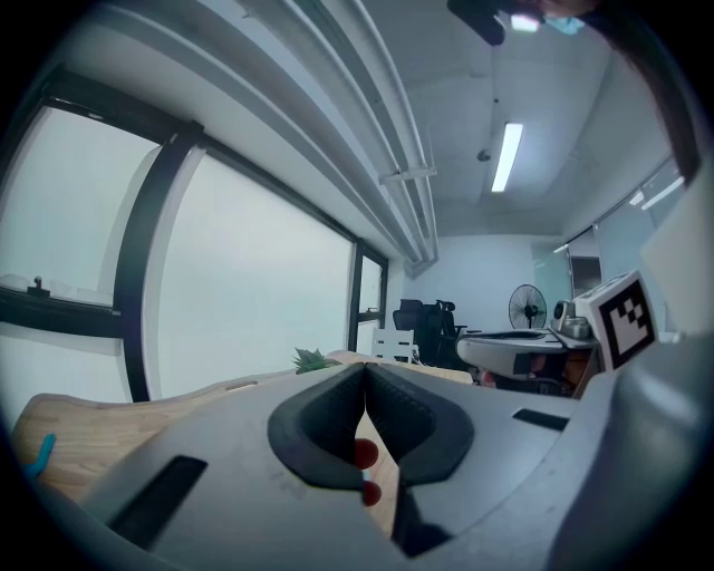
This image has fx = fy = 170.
Between the spot at (343, 265) and the spot at (426, 348), the lens is nearest to the spot at (343, 265).
In this image, the depth of the spot at (366, 137) is roughly 0.79 m.
A string stretched from the spot at (295, 207) to the spot at (312, 242) would measure 0.30 m.
